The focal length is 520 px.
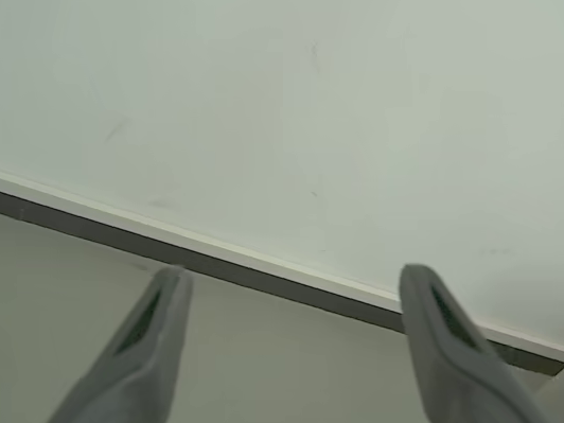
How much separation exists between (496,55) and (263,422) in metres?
0.53

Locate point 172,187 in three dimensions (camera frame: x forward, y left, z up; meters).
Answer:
(0.732, 0.154, 0.034)

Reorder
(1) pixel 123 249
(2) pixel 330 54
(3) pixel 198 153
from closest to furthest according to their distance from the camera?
1. (2) pixel 330 54
2. (3) pixel 198 153
3. (1) pixel 123 249

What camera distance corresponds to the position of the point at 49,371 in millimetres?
599

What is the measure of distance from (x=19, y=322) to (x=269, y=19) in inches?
18.78

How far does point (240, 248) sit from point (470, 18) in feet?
1.42

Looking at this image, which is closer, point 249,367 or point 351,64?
point 351,64

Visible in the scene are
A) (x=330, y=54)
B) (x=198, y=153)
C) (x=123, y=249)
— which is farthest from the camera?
(x=123, y=249)

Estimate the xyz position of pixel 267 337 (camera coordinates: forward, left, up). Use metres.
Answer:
(0.761, 0.021, -0.188)

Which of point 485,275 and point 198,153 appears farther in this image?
point 485,275

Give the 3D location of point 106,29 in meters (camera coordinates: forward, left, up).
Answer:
(0.616, 0.206, 0.214)

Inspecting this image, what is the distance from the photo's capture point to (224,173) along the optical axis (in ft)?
2.35

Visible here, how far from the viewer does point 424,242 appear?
76.9cm

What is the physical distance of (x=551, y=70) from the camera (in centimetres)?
62.3

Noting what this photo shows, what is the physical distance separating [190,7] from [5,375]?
47.0cm

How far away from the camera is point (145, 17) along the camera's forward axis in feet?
1.99

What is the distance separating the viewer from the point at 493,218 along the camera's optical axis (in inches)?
29.19

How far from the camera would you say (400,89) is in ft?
2.11

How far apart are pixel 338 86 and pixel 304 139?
0.08 metres

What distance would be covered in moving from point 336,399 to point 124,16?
56.4 cm

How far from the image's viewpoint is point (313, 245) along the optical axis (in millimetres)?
779

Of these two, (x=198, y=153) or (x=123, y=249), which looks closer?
(x=198, y=153)

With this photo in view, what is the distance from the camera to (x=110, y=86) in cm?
65.5
